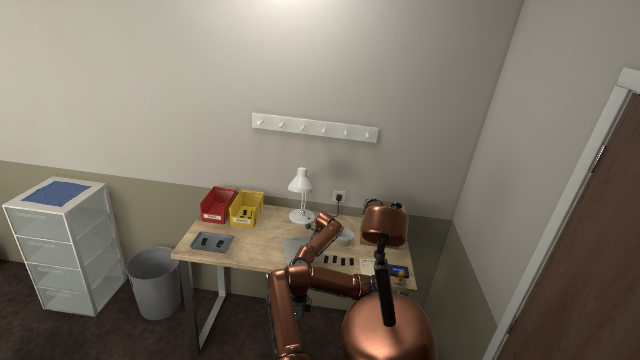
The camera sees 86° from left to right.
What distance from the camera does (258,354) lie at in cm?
231.0

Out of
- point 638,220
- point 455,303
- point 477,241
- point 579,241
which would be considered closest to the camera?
point 638,220

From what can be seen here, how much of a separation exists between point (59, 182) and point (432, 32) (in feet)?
8.28

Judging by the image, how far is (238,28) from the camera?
1.84 m

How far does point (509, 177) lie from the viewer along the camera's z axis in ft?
5.15

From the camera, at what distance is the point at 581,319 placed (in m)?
1.03

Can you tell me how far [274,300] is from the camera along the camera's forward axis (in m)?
1.01

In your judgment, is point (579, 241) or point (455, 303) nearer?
point (579, 241)

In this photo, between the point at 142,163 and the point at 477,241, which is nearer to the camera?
the point at 477,241

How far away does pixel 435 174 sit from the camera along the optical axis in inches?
82.82

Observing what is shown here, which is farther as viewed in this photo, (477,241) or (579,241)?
(477,241)

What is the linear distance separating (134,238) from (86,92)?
1093mm

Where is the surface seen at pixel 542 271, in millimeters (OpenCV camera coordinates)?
(806, 332, 1247)

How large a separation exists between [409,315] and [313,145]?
1131 millimetres

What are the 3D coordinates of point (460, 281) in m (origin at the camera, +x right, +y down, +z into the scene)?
(0.807, 0.583, 1.979)

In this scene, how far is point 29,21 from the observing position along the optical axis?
1933 millimetres

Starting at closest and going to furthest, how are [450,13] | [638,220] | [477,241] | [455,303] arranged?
[638,220], [450,13], [477,241], [455,303]

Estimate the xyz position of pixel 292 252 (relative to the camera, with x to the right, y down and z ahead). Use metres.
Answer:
(-0.151, 0.399, 1.893)

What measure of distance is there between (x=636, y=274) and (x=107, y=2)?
2.47 m

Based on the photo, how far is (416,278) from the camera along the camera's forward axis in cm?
249.0

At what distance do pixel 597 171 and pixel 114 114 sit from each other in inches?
95.16

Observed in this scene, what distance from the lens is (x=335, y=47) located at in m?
1.83

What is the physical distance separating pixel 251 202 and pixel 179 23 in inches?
43.91
